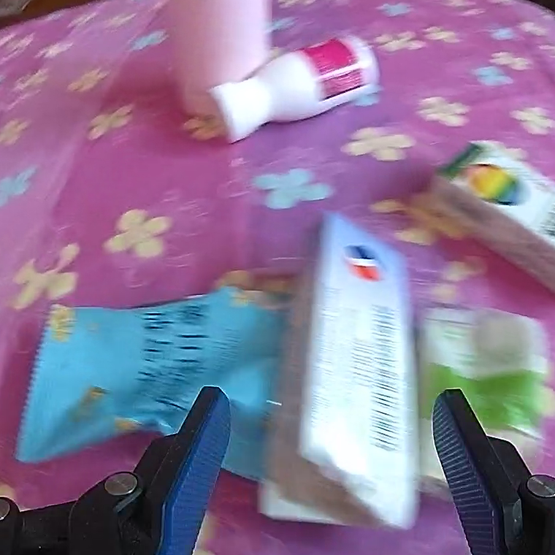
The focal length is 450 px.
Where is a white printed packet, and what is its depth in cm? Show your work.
Position in the image: (359, 356)
Edge pixels: (281, 365), (417, 376)
Span in the image = sqrt((417 - 281)**2 + (376 - 365)**2) = 136 px
True span ~ 5.2 cm
Distance = focal length * true span / span in the image = 450 * 5.2 / 136 = 17.2 cm
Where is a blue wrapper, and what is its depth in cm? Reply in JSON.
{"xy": [147, 370], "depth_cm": 16.8}
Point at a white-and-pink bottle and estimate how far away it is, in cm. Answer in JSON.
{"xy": [301, 85], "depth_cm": 26.9}
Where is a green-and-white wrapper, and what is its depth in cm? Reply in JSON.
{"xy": [491, 356], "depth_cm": 17.6}
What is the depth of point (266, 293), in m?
0.211
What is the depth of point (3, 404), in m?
0.170
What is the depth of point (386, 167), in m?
0.275
